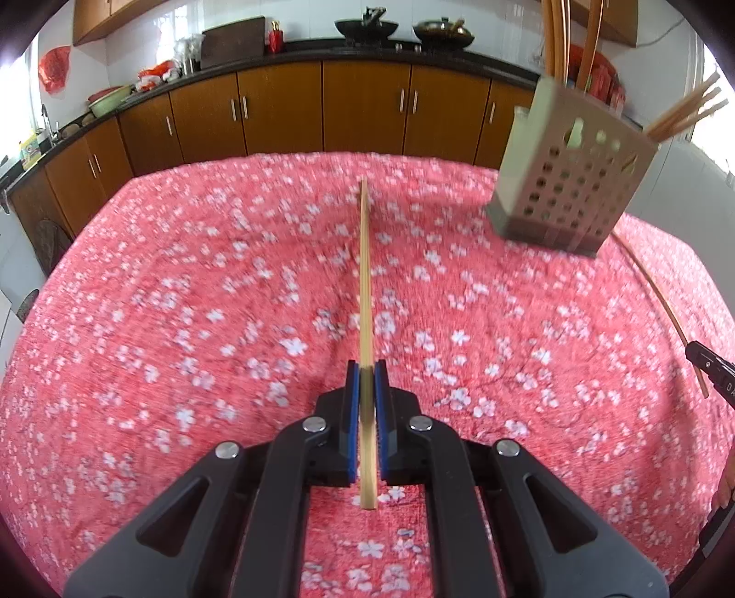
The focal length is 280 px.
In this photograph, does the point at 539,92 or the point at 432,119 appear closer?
the point at 539,92

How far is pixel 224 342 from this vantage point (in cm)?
14.6

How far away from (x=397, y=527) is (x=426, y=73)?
1.396 m

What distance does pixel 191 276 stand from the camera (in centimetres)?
17.8

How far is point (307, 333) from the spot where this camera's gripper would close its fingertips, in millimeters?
43

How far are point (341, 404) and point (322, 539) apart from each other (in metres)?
0.069

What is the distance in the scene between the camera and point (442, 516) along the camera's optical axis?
4.0 cm

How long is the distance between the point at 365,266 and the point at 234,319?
8.5cm

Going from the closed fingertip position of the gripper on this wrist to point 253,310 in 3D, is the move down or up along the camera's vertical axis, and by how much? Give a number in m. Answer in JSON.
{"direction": "up", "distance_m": 0.028}

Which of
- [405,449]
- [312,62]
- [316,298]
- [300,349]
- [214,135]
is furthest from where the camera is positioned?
[214,135]

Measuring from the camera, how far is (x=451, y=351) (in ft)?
0.497

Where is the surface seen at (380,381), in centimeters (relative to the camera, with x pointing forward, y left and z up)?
(9.7, -0.5, -2.9)

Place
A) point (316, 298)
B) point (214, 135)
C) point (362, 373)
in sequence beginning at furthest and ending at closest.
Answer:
point (214, 135)
point (316, 298)
point (362, 373)

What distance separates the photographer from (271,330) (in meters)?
0.153

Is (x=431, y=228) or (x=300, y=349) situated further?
(x=431, y=228)

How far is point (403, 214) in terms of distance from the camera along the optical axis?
235mm

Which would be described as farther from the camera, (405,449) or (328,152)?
(328,152)

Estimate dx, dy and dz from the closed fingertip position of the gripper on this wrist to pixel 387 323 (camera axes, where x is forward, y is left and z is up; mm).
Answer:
(31, -12, 22)

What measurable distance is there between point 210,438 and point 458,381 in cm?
13.1

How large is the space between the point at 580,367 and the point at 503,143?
1.458 meters

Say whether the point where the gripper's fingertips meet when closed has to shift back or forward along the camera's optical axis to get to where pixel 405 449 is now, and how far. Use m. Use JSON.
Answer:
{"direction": "back", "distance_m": 0.066}

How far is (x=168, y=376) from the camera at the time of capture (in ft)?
0.422

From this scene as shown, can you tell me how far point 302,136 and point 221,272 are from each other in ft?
4.082

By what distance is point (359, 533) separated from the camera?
90 millimetres

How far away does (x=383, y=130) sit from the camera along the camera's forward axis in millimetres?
1155

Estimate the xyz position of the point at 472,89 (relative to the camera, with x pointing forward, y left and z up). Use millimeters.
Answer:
(966, -491, 974)

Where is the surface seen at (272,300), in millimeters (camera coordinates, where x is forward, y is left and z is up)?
(169, 58, 0)
